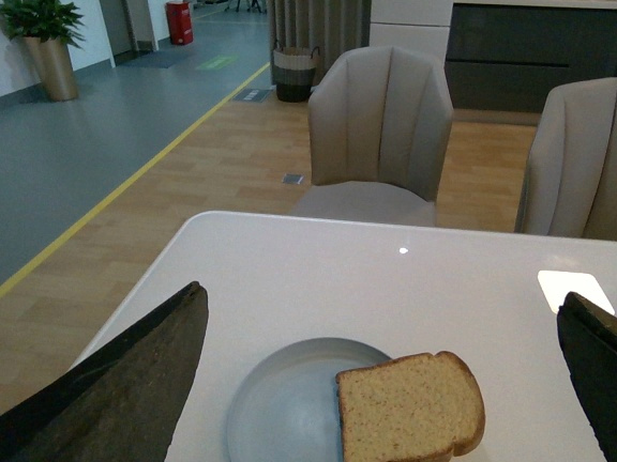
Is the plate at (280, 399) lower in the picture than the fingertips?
Yes.

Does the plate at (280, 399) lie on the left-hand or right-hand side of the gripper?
From what I can see, left.

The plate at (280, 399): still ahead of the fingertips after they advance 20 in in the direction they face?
no

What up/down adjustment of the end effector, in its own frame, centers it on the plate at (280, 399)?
Move the gripper 13.6 in down.

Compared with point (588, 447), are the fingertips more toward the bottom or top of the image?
The fingertips are nearer the top of the image than point (588, 447).

